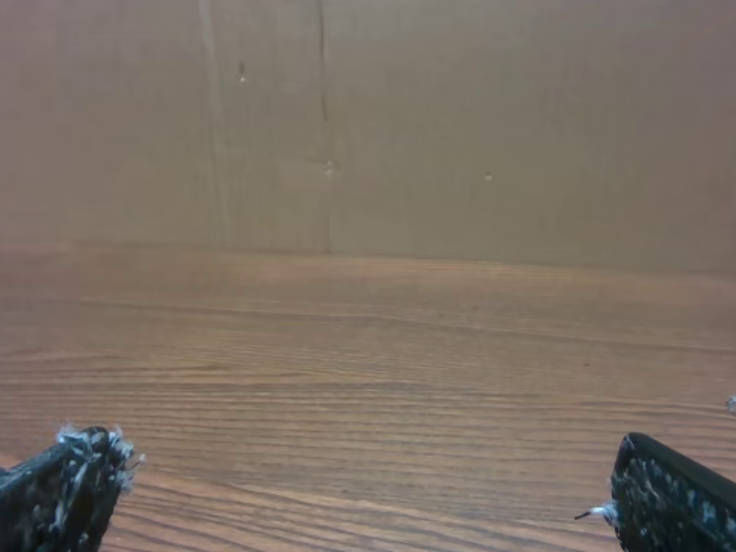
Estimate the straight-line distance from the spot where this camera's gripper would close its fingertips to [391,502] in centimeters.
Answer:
23.2

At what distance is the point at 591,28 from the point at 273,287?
43.3 centimetres

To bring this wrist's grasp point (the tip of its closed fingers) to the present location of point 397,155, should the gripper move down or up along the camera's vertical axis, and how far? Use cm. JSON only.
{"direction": "up", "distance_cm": 17.6}

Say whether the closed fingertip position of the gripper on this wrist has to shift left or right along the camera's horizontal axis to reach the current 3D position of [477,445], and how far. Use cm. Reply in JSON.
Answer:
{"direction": "right", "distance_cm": 7.5}

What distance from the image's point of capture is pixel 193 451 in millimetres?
346

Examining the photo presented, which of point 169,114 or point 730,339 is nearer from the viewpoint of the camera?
point 730,339

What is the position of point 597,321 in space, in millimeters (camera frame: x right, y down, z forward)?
(223, 44, 480)

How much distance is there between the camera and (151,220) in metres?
0.679

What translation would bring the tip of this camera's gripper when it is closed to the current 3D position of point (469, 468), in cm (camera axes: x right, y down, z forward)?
(6.6, 9.1, 22.9)

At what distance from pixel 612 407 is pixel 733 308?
0.758 feet

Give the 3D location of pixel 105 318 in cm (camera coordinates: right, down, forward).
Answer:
(-27.2, 4.4, 51.7)

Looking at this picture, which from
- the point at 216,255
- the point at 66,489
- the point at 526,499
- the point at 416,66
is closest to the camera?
the point at 66,489

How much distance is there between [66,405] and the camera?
1.295 feet

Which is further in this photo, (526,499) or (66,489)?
(526,499)

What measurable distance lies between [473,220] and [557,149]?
12.2cm

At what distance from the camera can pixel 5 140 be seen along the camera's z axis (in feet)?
2.198

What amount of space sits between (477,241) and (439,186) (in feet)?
0.273

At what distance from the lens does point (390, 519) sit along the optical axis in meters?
0.292

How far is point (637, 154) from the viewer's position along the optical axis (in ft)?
1.755

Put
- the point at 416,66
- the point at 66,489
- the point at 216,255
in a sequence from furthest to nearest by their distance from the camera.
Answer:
the point at 216,255 > the point at 416,66 > the point at 66,489

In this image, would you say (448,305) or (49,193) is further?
(49,193)

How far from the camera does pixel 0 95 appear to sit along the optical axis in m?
0.645

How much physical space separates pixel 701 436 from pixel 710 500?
1.102ft

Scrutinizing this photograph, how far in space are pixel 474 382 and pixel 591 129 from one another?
1.046ft

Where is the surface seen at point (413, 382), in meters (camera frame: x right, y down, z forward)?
(0.037, 0.087, 0.406)

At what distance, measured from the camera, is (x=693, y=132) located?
1.695ft

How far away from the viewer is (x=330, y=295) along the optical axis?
21.57 inches
